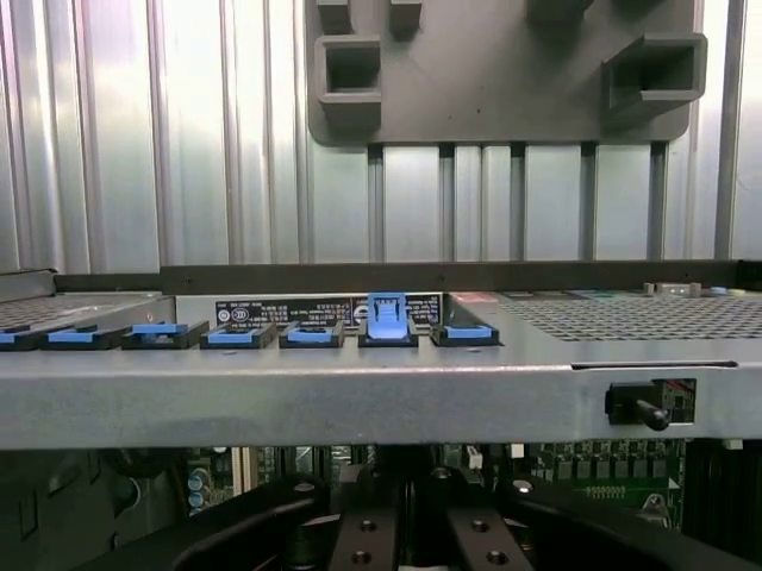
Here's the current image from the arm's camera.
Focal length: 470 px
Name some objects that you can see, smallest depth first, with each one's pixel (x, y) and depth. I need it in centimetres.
1. black toggle switch: [638, 402]; 9.6 cm
2. metal server chassis: [537, 386]; 9.8 cm
3. blue plastic latch: [72, 334]; 11.9 cm
4. blue plastic latch: [222, 337]; 11.9 cm
5. blue plastic latch: [454, 332]; 12.0 cm
6. blue plastic latch: [142, 328]; 12.2 cm
7. blue plastic latch: [387, 312]; 13.7 cm
8. gray plastic panel: [379, 70]; 23.7 cm
9. green circuit board: [210, 483]; 25.4 cm
10. green circuit board: [644, 477]; 25.7 cm

